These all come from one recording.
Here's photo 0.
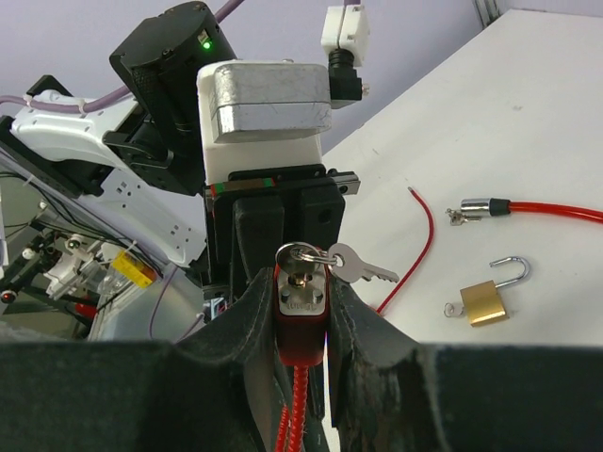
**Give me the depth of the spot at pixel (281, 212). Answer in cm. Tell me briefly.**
Estimated at 16.7 cm.

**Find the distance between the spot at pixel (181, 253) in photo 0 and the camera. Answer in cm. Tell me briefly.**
Depth: 59.5 cm.

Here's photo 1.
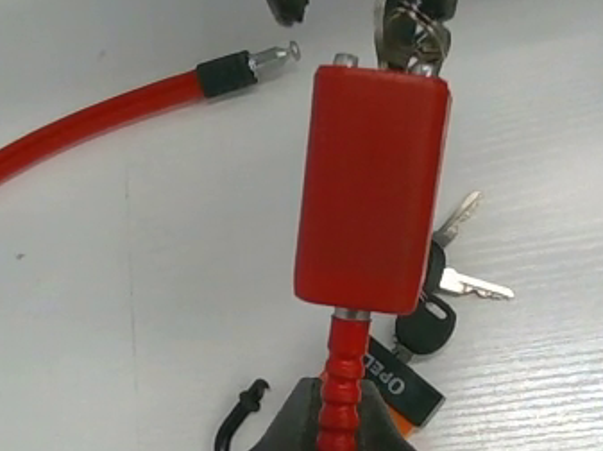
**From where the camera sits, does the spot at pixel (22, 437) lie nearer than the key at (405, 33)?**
no

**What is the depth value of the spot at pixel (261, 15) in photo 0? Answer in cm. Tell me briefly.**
It's roughly 74.5 cm from the lens.

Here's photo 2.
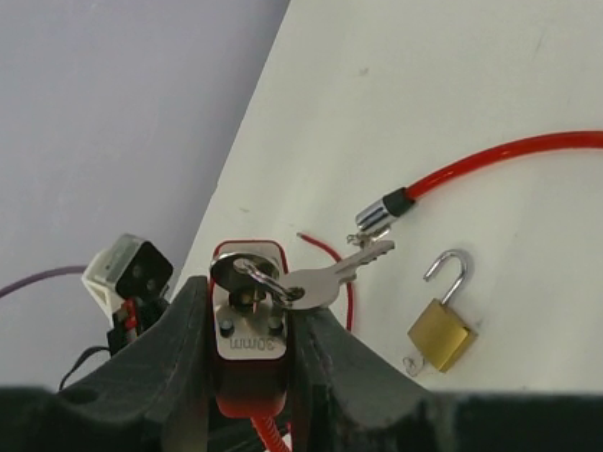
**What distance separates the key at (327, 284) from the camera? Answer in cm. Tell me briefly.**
About 13.0 cm.

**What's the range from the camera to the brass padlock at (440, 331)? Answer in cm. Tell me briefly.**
45.9 cm, roughly.

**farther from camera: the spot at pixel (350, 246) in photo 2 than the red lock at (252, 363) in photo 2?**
yes

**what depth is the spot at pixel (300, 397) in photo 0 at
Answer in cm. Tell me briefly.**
Estimated at 12.0 cm.

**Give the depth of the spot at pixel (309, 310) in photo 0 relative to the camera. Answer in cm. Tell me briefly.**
About 11.1 cm from the camera.

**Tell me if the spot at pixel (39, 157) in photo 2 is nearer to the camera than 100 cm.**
yes

